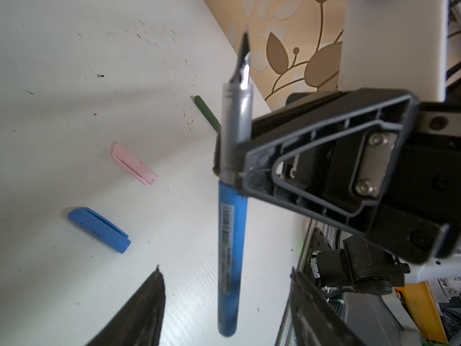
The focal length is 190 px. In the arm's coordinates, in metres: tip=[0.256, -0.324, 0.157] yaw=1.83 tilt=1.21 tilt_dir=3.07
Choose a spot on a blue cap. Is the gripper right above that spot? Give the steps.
Blue cap: pixel (98, 229)
Going straight down, the gripper lands at: (227, 284)
Gap right in the picture: about -0.045 m
Gap up in the picture: about 0.051 m
Picture right, in the arm's axes = (cos(yaw), sin(yaw)) = (cos(1.83), sin(1.83)) = (-0.256, 0.967)
Picture up, in the arm's axes = (-sin(yaw), cos(yaw)) = (-0.967, -0.256)
Move = gap right * picture right + gap up * picture up = -0.045 * (-0.256, 0.967) + 0.051 * (-0.967, -0.256) = (-0.038, -0.057) m
Goal = tip + move = (0.256, -0.324) + (-0.038, -0.057) = (0.218, -0.381) m
Distance to move = sqrt((-0.038)^2 + (-0.057)^2) = 0.069 m
Lined up (within 0.02 m)? 0.069 >= 0.02, so no
